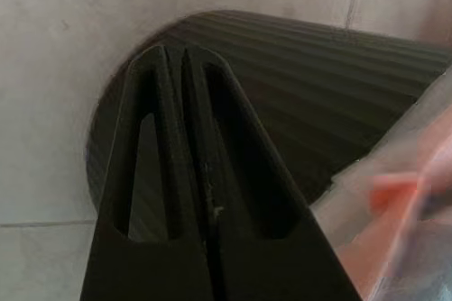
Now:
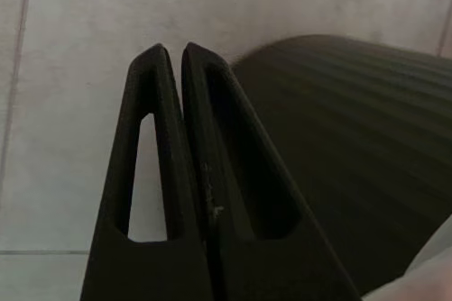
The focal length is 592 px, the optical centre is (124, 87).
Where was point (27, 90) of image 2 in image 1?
out of view
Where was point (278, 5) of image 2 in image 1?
out of view
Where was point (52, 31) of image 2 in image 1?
out of view
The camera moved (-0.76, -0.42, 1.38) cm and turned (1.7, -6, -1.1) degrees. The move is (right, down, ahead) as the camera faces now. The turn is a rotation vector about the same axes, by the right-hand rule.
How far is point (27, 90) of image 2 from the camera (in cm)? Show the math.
Match in image 1: out of view, so can't triangulate
Estimated depth ≈ 34.7 cm
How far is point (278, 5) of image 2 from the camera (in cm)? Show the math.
Match in image 1: out of view, so can't triangulate
Estimated depth ≈ 37.7 cm
